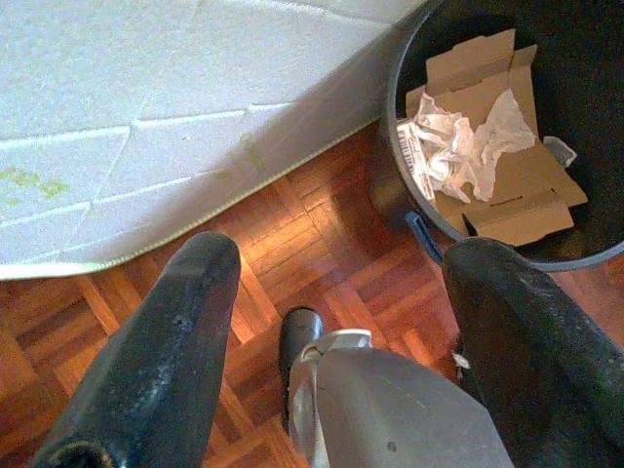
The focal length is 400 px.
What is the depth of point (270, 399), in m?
0.624
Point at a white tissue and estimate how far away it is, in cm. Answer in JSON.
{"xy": [462, 155], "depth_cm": 48.6}
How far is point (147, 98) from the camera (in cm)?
23.3
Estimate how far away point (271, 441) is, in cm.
61.9
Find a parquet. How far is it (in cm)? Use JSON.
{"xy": [313, 239], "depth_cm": 63.6}
